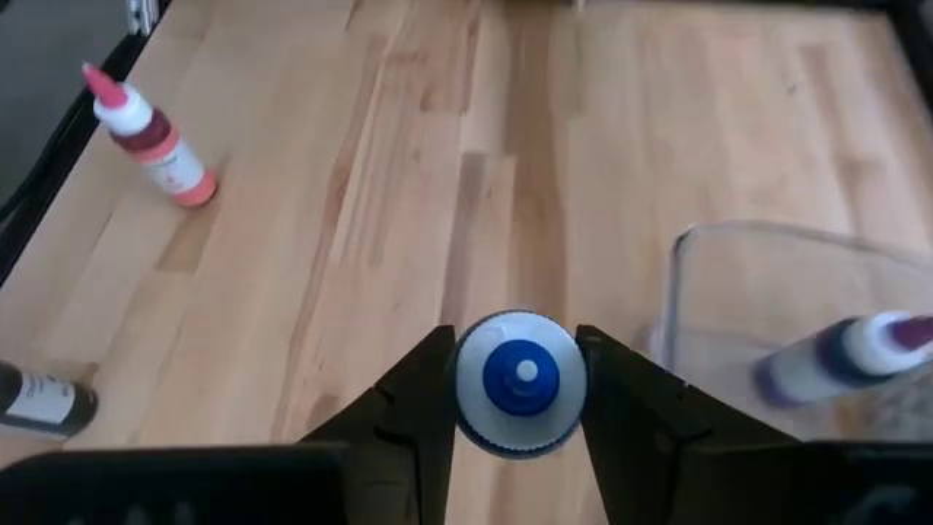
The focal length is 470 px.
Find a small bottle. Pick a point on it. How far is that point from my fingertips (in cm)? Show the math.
Where the fingertips would meet: pixel (519, 343), depth ≈ 10.9 cm
Small bottle: pixel (143, 131), depth ≈ 29.6 cm
Forward = object depth − fingertip depth = 29.6 − 10.9 = 18.7 cm
Right of the fingertips ≈ -22.0 cm
Down from the fingertips ≈ -10.2 cm
Straight-line distance = √(forward² + right² + down²) = √(18.7² + (-22.0)² + (-10.2)²) = 30.6 cm
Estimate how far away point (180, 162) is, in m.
0.327
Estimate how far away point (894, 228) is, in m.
0.365
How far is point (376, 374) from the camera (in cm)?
31.0
